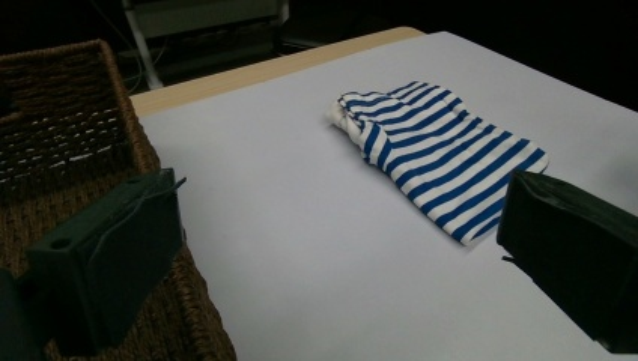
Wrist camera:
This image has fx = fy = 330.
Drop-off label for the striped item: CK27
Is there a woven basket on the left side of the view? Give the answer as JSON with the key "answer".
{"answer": "yes"}
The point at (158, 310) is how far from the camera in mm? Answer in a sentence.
Measured from the camera, the point at (158, 310) is 240 mm away.
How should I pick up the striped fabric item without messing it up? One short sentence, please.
Pinch it gently by an edge and lift it slowly so it doesn't bunch up.
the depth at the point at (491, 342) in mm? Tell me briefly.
The point at (491, 342) sits 236 mm from the camera.
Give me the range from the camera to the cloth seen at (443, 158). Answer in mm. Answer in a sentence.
Relative to the camera, the cloth seen at (443, 158) sits at a depth of 352 mm.
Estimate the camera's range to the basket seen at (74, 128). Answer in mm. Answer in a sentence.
The photo places the basket seen at (74, 128) at a depth of 326 mm.
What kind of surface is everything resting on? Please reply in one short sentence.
Things are resting on a table with a light wood edge and a smooth white covering.
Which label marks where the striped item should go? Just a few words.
Label CK27
